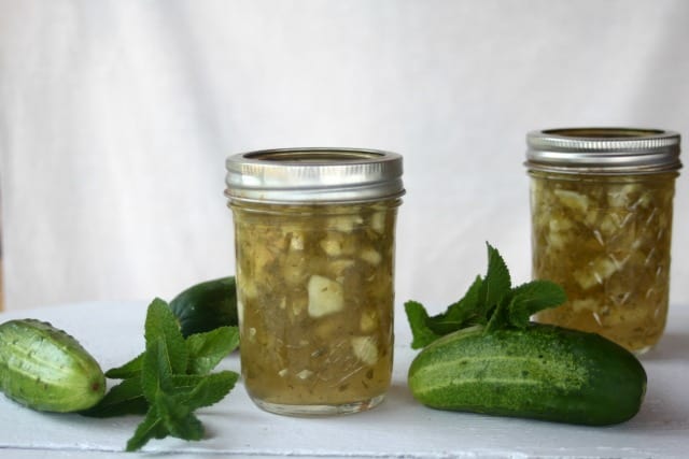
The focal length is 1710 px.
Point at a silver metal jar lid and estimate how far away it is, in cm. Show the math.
Location: (313, 176)
Edge pixels: (225, 178), (399, 174)
Size in pixels = √((399 − 225)² + (178 − 174)²) = 174 px
Physical size ≈ 6.7 cm
Distance = focal length × physical size ÷ size in pixels = 1710 × 6.7 ÷ 174 = 65.8 cm
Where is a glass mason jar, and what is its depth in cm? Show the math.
Location: (314, 275)
Edge pixels: (314, 148), (317, 413)
Size in pixels = √((317 − 314)² + (413 − 148)²) = 265 px
Physical size ≈ 10.4 cm
Distance = focal length × physical size ÷ size in pixels = 1710 × 10.4 ÷ 265 = 67.1 cm
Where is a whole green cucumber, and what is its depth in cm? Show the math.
Location: (531, 375)
Edge pixels: (410, 367), (645, 382)
Size in pixels = √((645 − 410)² + (382 − 367)²) = 235 px
Physical size ≈ 9.2 cm
Distance = focal length × physical size ÷ size in pixels = 1710 × 9.2 ÷ 235 = 66.9 cm
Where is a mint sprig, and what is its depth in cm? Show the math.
Location: (484, 304)
Edge pixels: (411, 326), (558, 285)
Size in pixels = √((558 − 411)² + (326 − 285)²) = 153 px
Physical size ≈ 6.2 cm
Distance = focal length × physical size ÷ size in pixels = 1710 × 6.2 ÷ 153 = 69.3 cm
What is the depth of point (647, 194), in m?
0.74
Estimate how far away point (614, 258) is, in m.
0.75
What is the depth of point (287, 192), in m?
0.66
